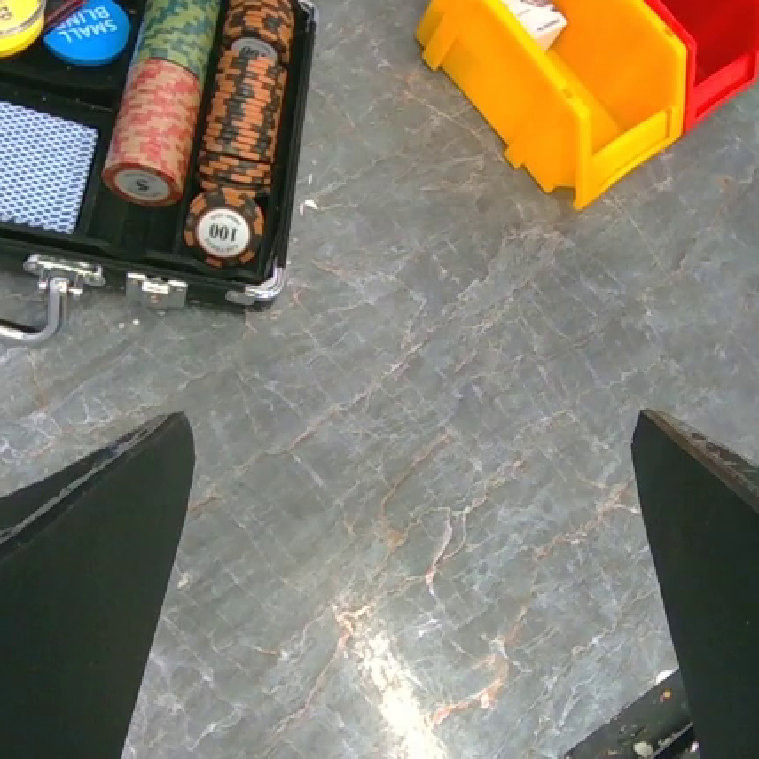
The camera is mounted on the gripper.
To bring the tool in line with the yellow bin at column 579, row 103, nudge it right.
Seen from the camera, the yellow bin lies at a depth of 45.7 centimetres.
